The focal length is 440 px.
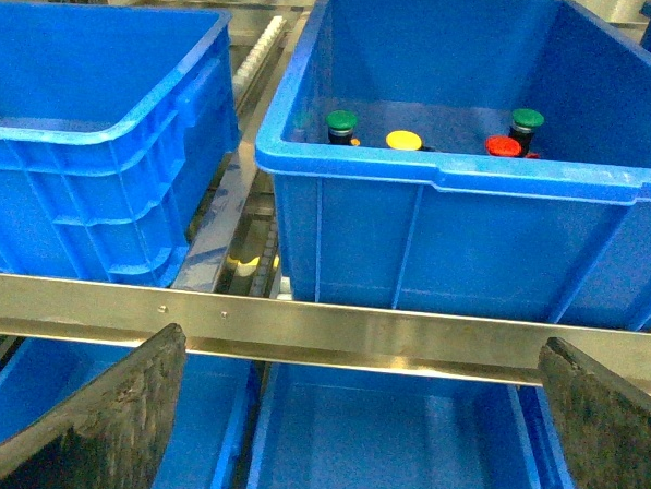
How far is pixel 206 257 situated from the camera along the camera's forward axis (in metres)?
0.436

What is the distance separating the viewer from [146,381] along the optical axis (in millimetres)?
79

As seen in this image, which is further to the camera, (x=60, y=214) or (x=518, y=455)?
(x=518, y=455)

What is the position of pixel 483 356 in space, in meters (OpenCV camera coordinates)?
(0.131, 0.092, 0.359)

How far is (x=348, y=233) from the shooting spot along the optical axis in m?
0.331

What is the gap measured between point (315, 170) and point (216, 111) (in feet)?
0.966

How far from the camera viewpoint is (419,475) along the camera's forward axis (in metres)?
0.792

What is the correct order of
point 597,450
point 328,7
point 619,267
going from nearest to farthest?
point 597,450, point 619,267, point 328,7

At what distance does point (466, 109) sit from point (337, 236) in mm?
576

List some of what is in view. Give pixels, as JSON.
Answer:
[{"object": "rail", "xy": [301, 323]}]

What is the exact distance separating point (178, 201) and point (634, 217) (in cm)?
38.2

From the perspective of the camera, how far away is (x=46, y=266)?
0.394 m

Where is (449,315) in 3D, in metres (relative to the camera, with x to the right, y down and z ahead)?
(0.097, 0.056, 0.341)

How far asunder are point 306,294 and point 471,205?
6.28 inches

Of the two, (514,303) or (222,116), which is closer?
(514,303)

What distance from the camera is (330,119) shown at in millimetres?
572

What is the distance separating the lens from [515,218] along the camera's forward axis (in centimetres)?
30.3

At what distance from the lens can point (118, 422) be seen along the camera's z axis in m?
0.070
